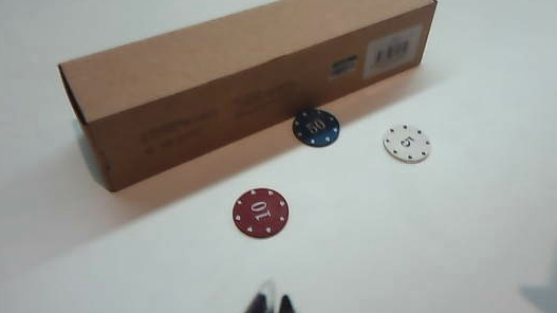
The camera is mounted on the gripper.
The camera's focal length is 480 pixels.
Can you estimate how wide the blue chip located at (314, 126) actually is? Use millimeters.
37 millimeters
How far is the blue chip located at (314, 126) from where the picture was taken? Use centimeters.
39.0 centimeters
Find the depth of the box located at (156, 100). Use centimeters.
30.7 centimeters
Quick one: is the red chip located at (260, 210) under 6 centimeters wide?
Yes
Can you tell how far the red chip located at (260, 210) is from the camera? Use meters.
0.332 meters
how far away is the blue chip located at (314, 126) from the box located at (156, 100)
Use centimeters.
13.1 centimeters
